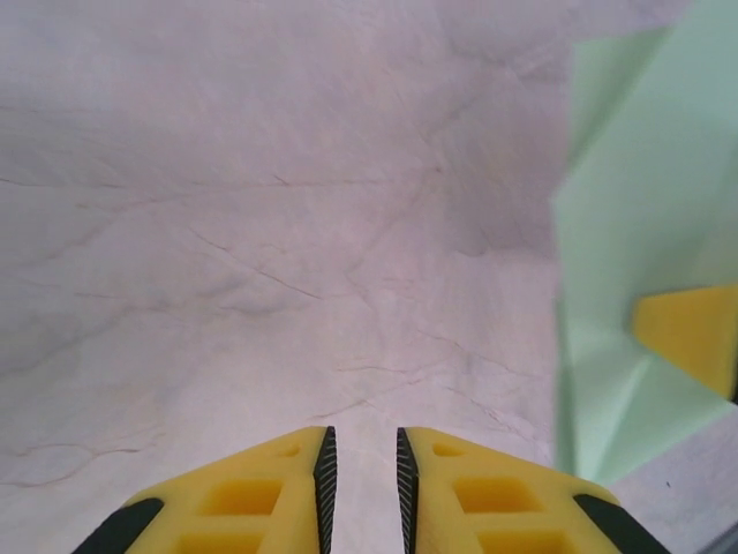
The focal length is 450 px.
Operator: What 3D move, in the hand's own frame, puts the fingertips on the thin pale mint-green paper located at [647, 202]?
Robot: Right by 10.8 centimeters, up by 2.4 centimeters and forward by 9.7 centimeters.
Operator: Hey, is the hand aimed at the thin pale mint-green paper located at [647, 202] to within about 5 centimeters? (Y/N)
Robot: N.
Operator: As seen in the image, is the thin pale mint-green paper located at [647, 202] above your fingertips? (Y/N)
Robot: Y.
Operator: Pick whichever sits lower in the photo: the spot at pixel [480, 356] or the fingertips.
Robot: The fingertips.
